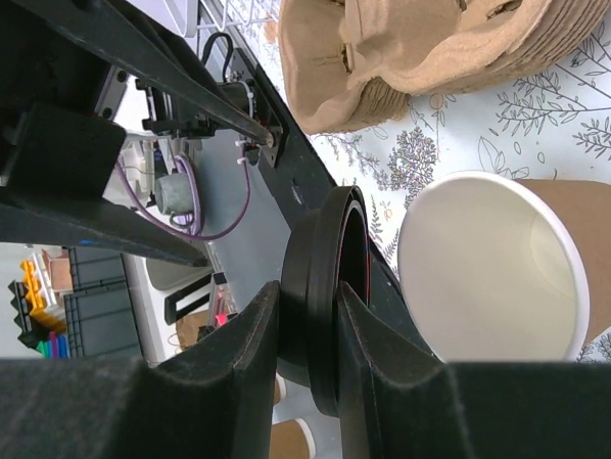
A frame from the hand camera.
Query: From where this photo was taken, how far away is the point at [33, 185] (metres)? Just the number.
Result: 0.182
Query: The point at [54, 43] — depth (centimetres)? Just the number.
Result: 16.5
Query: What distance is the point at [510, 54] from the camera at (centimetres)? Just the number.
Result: 15.2
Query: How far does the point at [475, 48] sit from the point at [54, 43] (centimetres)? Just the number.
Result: 16.9
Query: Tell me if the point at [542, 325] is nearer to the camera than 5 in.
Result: Nope
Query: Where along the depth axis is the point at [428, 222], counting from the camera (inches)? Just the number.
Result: 7.4
